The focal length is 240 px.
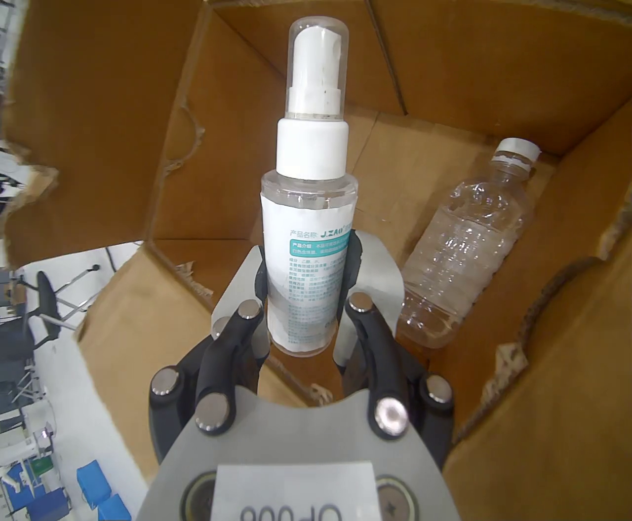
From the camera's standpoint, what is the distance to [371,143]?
26.7cm

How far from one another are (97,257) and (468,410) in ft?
8.969

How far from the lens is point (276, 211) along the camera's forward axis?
0.093 meters

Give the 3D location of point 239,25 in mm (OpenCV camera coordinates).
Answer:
(-55, -196, 193)

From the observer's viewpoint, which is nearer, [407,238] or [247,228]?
[407,238]

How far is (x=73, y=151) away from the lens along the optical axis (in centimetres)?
14.6

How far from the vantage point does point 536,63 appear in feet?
0.350

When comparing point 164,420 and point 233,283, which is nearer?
point 164,420

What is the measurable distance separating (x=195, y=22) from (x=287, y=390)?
28.4 centimetres

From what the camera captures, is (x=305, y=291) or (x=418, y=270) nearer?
(x=305, y=291)

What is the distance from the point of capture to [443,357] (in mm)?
184

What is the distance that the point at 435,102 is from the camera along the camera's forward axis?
0.194 m

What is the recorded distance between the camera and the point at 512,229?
0.540 feet

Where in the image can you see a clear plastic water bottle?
[464, 246]

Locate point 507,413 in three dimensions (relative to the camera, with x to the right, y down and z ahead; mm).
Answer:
(86, 68, 90)

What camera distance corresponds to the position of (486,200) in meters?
0.171

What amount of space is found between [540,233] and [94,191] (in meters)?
0.315

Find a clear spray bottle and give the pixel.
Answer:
(310, 217)

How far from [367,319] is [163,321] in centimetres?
18.2
